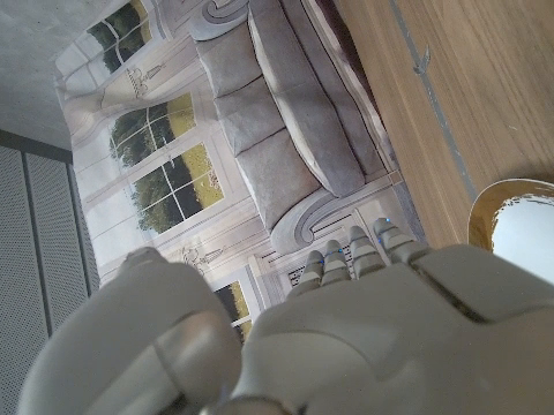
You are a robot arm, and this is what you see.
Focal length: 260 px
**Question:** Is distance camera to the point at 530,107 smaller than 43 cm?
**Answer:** Yes.

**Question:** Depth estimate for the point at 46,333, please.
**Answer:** 118.2 cm.

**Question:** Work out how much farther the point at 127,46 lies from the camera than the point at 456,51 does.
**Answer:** 61.2 cm.

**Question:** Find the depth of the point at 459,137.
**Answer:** 28.4 cm.

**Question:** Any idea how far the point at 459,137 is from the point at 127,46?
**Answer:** 97.1 cm.

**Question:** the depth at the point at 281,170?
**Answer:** 63.1 cm.

